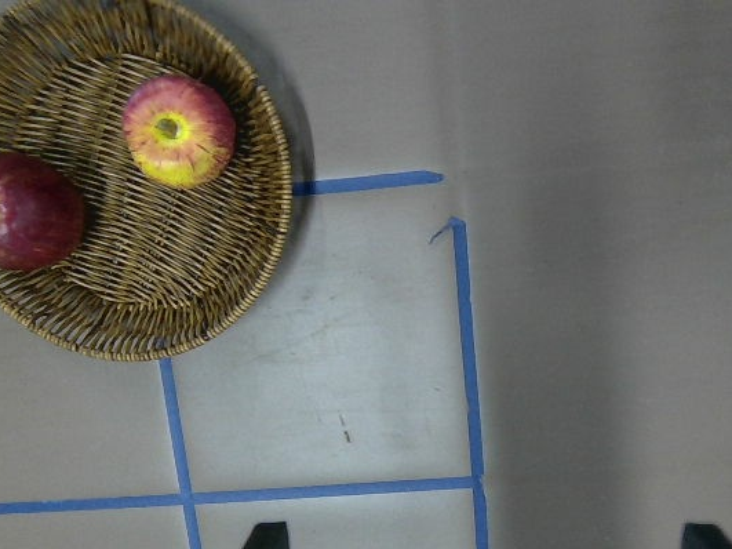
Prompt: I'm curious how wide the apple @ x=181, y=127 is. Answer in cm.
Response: 6.6

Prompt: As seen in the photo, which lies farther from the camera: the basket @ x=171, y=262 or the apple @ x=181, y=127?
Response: basket

